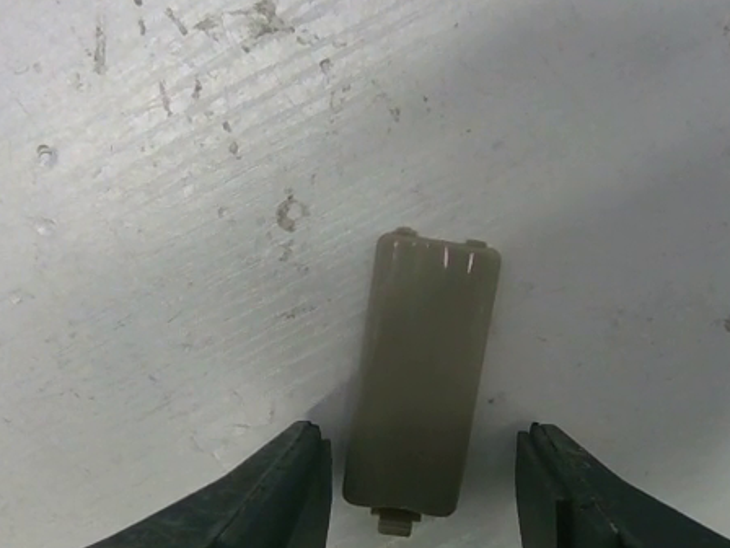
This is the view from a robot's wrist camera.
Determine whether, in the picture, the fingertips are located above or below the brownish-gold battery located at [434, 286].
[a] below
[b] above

[a] below

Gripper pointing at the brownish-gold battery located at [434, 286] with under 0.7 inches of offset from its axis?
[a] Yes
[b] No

[b] No

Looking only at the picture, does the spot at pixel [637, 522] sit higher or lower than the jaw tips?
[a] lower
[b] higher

[a] lower

